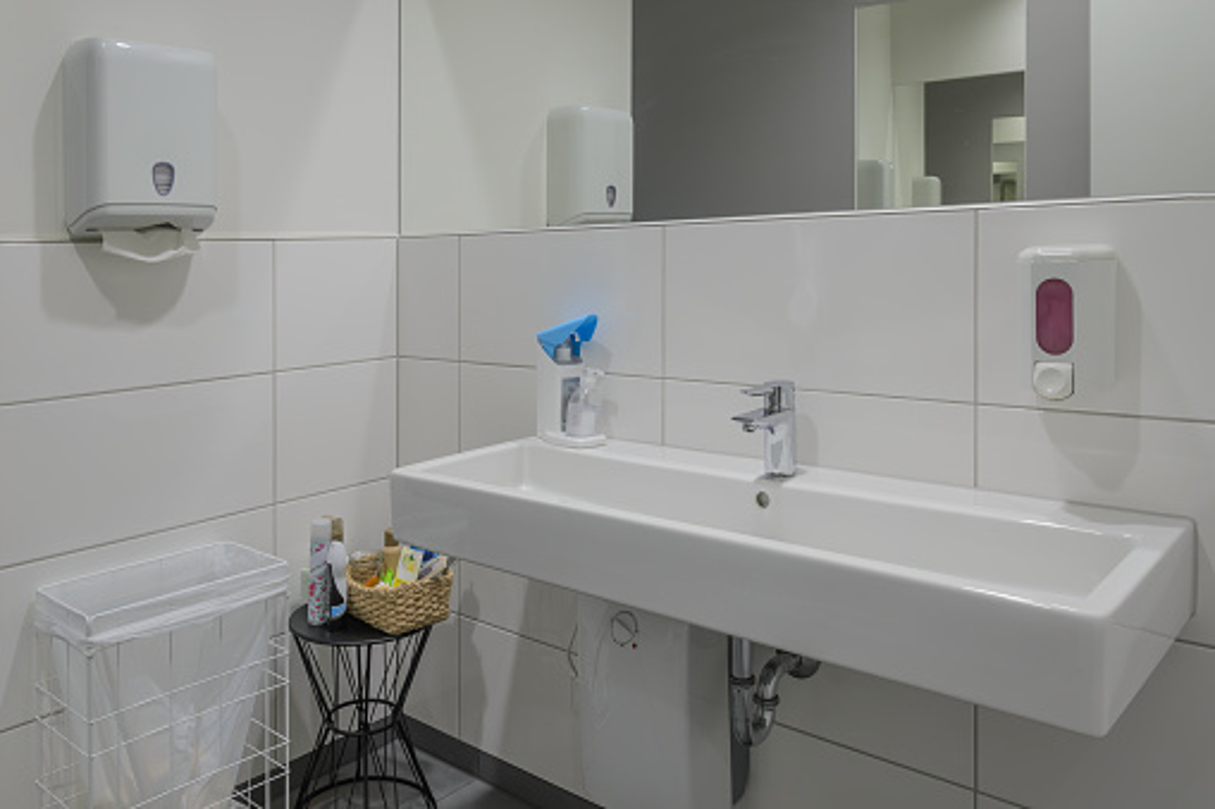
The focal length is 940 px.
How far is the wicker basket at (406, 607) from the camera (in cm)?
177.1
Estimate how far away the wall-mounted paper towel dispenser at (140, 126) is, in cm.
154.2
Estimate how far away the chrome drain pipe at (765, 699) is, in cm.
141.9
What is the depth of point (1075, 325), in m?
1.176
